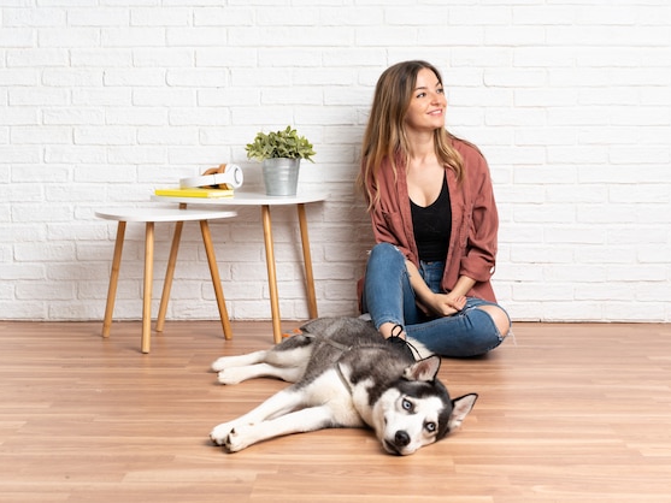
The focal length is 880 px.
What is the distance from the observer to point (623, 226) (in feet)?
11.9

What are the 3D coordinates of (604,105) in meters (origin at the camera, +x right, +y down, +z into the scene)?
(1.09, -0.60, 3.58)

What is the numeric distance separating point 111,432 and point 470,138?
2005 mm

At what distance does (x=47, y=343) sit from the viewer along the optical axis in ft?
10.8

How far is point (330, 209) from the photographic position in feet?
12.1

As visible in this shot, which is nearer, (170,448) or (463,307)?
(170,448)

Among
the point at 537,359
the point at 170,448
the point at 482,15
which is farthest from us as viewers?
the point at 482,15

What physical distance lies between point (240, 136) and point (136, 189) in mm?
488

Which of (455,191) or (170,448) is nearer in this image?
(170,448)

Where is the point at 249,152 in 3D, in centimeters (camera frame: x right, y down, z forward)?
(-33, -38, 337)

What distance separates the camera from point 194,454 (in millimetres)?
2032

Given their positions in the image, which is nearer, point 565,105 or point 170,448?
point 170,448

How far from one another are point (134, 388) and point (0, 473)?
743 millimetres

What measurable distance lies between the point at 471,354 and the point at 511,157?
0.97 m

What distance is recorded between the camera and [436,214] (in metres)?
3.25

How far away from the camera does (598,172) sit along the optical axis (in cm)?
360

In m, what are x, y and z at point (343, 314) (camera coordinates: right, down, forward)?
(0.04, 0.27, 3.72)

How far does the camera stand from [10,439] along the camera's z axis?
7.01 feet

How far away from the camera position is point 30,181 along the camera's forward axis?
3.71 meters

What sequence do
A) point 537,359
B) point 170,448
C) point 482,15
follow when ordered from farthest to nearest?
point 482,15 > point 537,359 > point 170,448

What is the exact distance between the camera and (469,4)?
3553mm

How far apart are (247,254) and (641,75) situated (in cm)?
177

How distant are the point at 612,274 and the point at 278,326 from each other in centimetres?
142
